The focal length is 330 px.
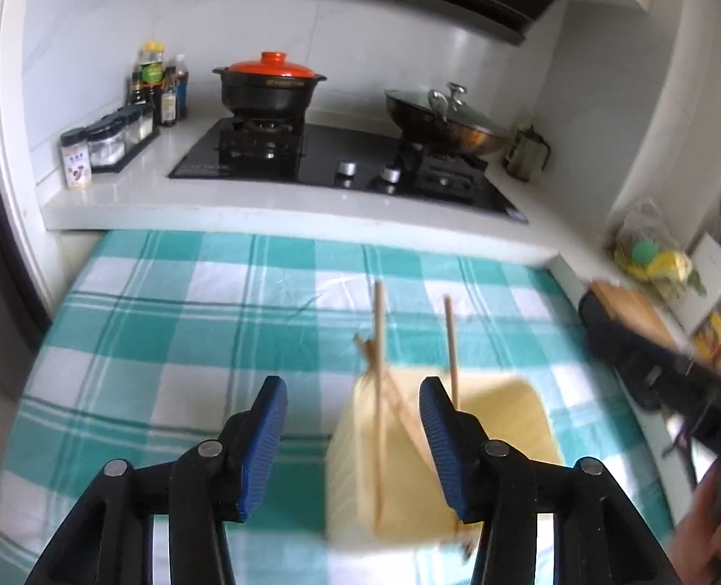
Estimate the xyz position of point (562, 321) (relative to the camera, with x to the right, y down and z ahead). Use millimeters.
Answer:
(378, 52, 540)

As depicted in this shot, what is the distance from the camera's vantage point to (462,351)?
1.428ft

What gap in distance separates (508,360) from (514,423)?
7.99 inches

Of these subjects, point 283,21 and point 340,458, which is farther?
point 283,21

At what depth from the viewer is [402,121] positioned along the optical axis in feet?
2.211

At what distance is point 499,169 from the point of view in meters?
1.006

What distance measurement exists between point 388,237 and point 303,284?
17.6cm

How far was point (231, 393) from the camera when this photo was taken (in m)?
0.317

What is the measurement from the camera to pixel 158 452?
0.810 feet

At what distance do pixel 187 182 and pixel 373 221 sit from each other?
33.4cm

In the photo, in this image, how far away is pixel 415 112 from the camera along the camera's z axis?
620 millimetres

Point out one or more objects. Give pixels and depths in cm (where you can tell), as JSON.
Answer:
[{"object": "white counter", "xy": [257, 202], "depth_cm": 49.4}, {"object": "gas hob", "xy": [343, 164], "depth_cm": 59.9}, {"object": "lidded wok", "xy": [448, 118]}, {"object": "chopsticks", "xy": [379, 353]}, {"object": "holder", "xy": [511, 410], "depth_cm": 25.9}, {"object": "orange lid", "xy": [271, 68], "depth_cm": 54.3}]

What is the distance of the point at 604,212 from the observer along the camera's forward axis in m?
0.702

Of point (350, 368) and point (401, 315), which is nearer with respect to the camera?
point (350, 368)

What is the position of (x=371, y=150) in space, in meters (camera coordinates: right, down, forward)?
(0.029, -0.357, 0.784)

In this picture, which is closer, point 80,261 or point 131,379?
point 131,379

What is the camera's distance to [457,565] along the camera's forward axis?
22.6 cm

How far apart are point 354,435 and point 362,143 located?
78.6cm
